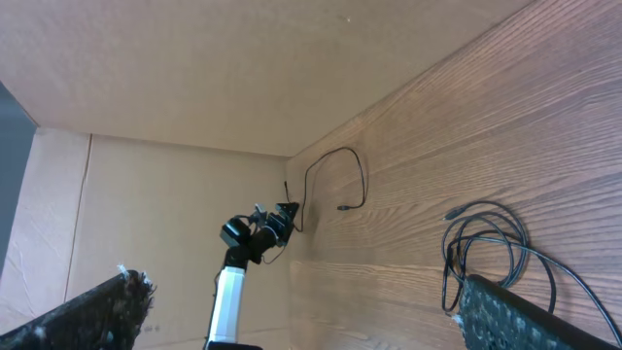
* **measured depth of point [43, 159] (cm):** 86
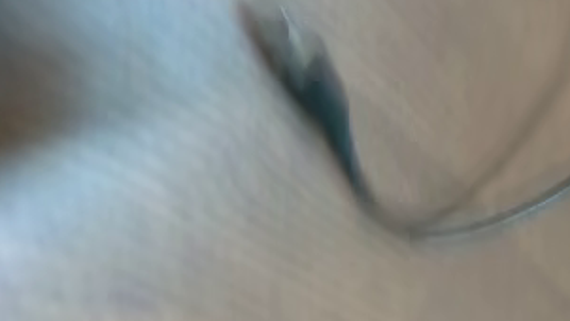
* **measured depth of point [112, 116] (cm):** 15
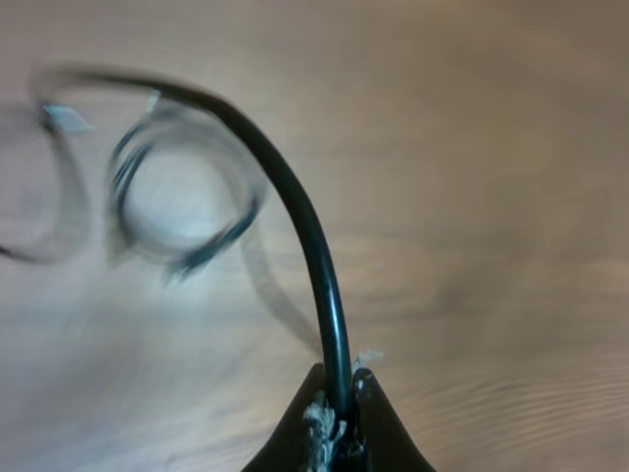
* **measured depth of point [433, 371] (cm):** 50
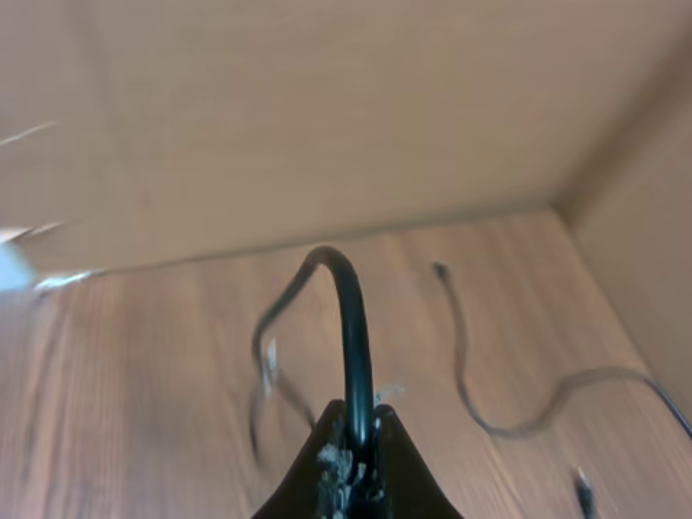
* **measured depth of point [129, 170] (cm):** 48
